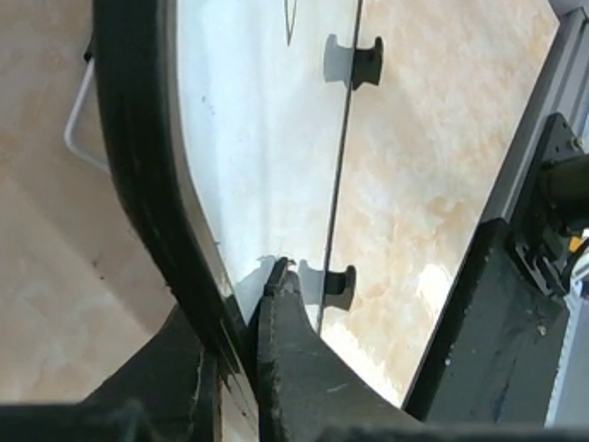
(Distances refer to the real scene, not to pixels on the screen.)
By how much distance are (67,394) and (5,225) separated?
0.070 m

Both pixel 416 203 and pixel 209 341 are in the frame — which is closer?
pixel 209 341

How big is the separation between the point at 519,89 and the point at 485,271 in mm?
215

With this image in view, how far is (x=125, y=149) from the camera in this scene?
0.069 meters

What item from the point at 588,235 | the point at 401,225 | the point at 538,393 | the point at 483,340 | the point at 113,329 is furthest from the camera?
the point at 588,235

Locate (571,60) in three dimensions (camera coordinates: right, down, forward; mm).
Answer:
(295, -172, 735)

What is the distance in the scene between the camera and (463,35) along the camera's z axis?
575mm

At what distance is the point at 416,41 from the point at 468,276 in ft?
0.590

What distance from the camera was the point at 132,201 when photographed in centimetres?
7.3

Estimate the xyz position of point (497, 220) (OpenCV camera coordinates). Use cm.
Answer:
(15.8, -0.1, 54.0)

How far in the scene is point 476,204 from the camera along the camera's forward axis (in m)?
0.526

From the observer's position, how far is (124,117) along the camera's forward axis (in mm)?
67

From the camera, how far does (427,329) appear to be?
443mm

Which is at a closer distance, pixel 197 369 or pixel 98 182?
pixel 197 369

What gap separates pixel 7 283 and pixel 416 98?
0.338 m

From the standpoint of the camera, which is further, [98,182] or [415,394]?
[415,394]

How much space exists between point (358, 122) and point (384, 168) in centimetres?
3.6

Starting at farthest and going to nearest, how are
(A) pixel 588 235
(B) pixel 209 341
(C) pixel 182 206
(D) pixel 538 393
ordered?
(A) pixel 588 235 → (D) pixel 538 393 → (B) pixel 209 341 → (C) pixel 182 206

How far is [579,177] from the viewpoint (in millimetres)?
569

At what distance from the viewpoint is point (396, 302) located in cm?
42.4

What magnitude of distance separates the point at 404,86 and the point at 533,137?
0.187 m

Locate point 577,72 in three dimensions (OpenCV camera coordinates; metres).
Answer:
(0.305, -0.161, 0.745)

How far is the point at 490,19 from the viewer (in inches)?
24.54
